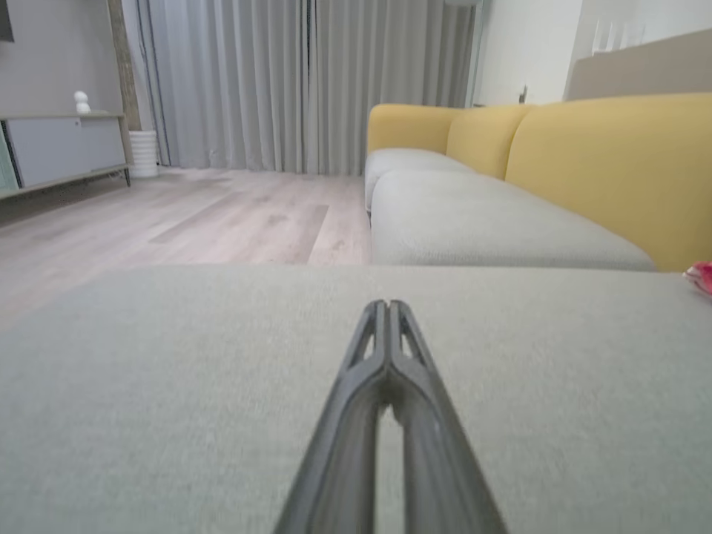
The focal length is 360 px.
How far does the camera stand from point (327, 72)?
3.410 metres

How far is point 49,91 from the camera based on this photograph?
2406mm

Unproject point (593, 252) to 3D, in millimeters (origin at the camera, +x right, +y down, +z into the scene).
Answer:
(467, -30, 673)

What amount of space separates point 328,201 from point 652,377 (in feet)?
7.823

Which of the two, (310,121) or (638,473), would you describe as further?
(310,121)

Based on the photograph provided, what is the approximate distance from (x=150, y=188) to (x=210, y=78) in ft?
4.487

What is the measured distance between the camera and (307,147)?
3643 millimetres

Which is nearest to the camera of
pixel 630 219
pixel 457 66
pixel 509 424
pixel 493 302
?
pixel 509 424

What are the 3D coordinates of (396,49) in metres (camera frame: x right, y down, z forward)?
(0.370, -1.978, 3.314)

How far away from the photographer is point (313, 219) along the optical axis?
211.8 centimetres

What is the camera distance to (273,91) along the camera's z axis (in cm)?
347.7

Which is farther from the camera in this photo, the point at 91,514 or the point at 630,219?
the point at 630,219

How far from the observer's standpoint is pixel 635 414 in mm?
227

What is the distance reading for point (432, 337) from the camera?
1.016 ft

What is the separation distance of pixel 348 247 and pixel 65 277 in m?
1.048

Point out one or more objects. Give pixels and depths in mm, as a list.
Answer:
- low cabinet (0, 156): 1733 mm

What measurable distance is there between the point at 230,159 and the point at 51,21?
5.203 ft

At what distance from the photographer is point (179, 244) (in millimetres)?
1633
